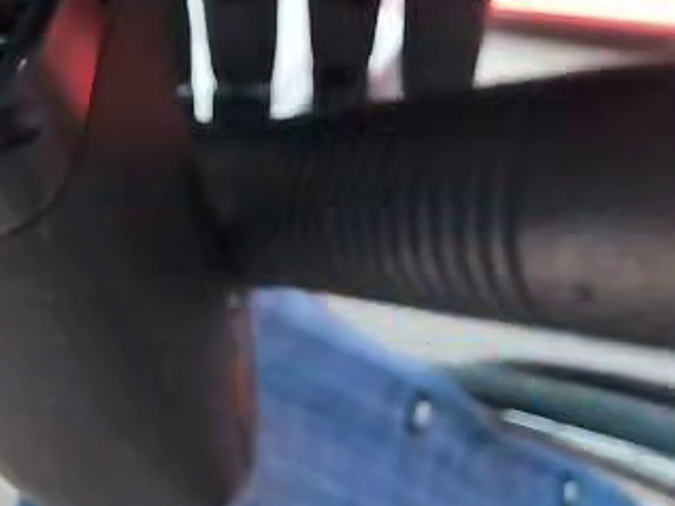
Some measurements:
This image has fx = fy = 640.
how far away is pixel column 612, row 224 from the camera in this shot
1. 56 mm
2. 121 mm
1. 56 mm
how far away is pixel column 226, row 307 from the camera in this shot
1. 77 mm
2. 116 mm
1. 77 mm
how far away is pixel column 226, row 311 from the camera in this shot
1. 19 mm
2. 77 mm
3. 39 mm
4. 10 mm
2. 77 mm
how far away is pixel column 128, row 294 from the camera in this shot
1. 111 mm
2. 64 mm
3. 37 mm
2. 64 mm
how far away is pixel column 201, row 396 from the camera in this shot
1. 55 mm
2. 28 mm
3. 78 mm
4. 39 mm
3. 78 mm
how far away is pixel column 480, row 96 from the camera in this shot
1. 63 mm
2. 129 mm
1. 63 mm
